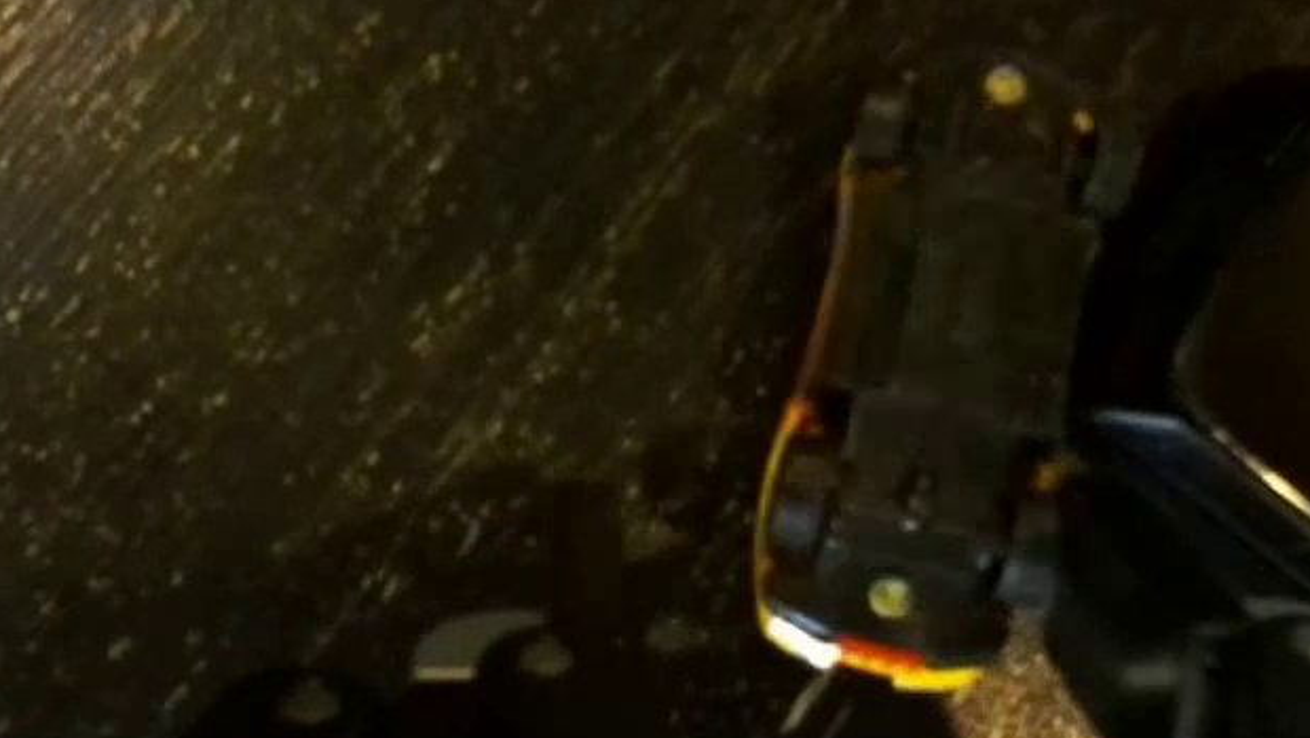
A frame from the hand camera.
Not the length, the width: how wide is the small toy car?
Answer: 2.8cm
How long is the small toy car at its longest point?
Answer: 7.1cm
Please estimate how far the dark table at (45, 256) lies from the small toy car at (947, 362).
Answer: 9.9cm
